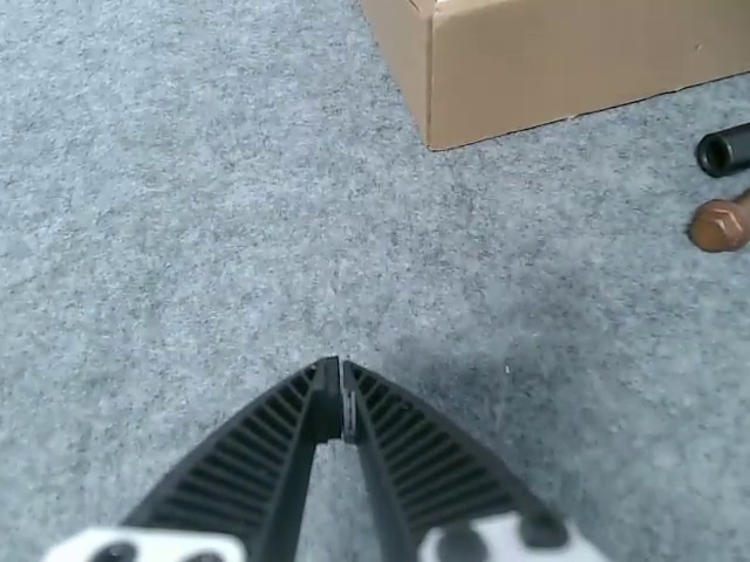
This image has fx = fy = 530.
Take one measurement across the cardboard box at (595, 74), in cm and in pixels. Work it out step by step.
Actual span: about 15.5 cm
Edge pixels: (394, 74), (729, 74)
Span in pixels = 729 - 394 = 335 px
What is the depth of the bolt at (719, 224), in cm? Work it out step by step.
Actual span: about 1.8 cm
Edge pixels: (719, 200), (719, 251)
Span in pixels = 251 - 200 = 51 px
Depth = focal length * actual span / span in pixels = 530 * 1.8 / 51 = 18.7 cm
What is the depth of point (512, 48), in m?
0.199
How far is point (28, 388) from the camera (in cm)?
19.6
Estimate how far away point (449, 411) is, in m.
0.181
